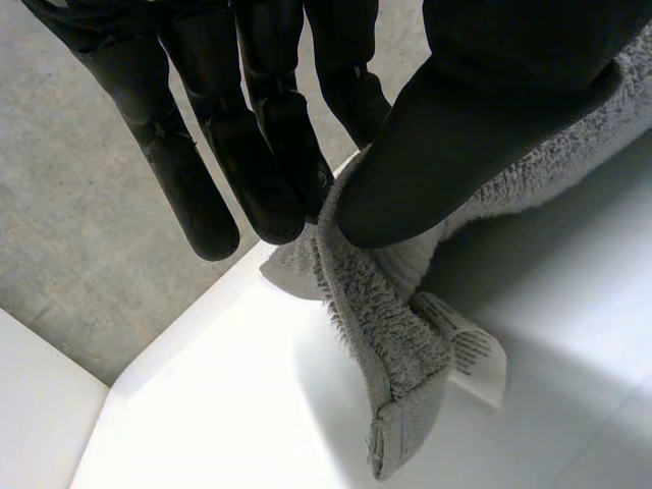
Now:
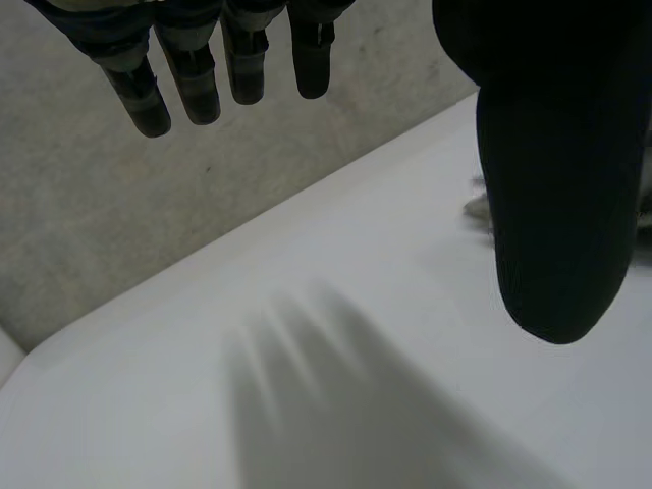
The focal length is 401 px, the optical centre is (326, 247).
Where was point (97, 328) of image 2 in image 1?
[169, 349]
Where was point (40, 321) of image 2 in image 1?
[115, 354]
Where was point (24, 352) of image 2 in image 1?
[108, 387]
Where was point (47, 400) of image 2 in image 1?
[141, 424]
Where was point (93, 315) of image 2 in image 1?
[162, 338]
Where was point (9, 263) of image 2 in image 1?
[75, 304]
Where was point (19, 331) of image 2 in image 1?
[99, 367]
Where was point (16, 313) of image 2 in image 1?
[93, 350]
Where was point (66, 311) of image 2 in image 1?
[136, 339]
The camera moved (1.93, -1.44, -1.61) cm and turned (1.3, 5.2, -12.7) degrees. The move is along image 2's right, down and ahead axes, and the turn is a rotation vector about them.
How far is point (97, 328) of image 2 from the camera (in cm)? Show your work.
Same point in image 1: (169, 349)
Lens distortion: small
With the camera's turn undone = (169, 349) rotated by (-1.3, -5.2, 12.7) degrees = (104, 320)
Parallax in y = 320 - 328 = -8 px, too small to triangulate
Estimated depth: about 51.1 cm
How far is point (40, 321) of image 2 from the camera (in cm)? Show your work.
Same point in image 1: (115, 354)
Lens distortion: small
With the camera's turn undone = (115, 354) rotated by (-1.3, -5.2, 12.7) degrees = (44, 314)
Parallax in y = 314 - 321 = -7 px, too small to triangulate
Estimated depth: about 57.1 cm
